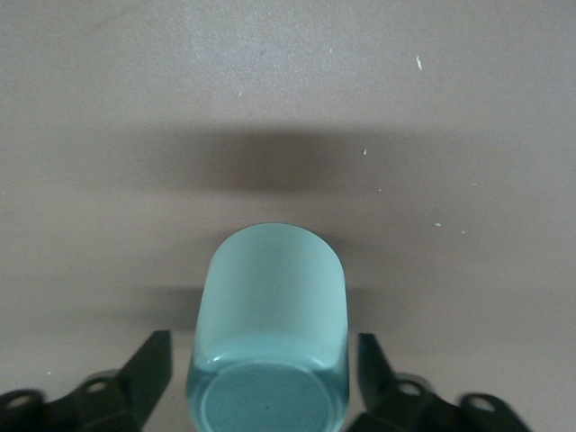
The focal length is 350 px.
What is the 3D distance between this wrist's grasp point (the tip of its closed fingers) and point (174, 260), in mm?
67

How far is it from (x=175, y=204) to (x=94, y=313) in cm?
8.4

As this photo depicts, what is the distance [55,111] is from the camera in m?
0.16

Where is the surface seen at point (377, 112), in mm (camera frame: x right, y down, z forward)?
(41, -49, 163)

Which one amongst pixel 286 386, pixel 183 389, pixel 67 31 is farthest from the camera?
pixel 183 389

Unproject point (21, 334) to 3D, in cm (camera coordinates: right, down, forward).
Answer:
(-15.8, 6.8, 20.2)

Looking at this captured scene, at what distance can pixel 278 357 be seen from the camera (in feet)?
0.35

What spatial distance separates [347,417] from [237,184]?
0.17 metres

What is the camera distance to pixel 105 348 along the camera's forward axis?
0.20 m

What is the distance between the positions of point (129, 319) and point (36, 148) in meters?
0.10

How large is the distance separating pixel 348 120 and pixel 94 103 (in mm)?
119

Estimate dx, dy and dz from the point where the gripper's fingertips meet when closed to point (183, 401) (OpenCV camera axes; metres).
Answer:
(-0.057, 0.057, 0.055)

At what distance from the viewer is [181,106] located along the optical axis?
0.530ft

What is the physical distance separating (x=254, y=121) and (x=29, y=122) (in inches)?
4.20

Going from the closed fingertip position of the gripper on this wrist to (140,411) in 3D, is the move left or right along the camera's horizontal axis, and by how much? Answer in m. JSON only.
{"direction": "left", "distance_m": 0.041}

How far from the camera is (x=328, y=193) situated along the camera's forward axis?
175mm

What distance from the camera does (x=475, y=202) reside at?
0.18m

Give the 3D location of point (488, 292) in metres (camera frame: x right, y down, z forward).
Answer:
(0.111, 0.042, 0.194)

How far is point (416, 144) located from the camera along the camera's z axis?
0.549ft

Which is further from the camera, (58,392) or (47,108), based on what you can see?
(58,392)

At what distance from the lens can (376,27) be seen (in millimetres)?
151

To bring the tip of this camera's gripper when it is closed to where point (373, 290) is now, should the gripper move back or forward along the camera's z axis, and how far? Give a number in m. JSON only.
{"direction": "forward", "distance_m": 0.029}

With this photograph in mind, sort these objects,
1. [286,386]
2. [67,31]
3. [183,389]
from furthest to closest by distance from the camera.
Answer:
[183,389], [67,31], [286,386]

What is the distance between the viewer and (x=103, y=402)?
0.333 feet

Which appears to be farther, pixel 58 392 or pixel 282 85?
pixel 58 392

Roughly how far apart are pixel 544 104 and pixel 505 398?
0.582 feet

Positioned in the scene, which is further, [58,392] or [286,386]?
[58,392]
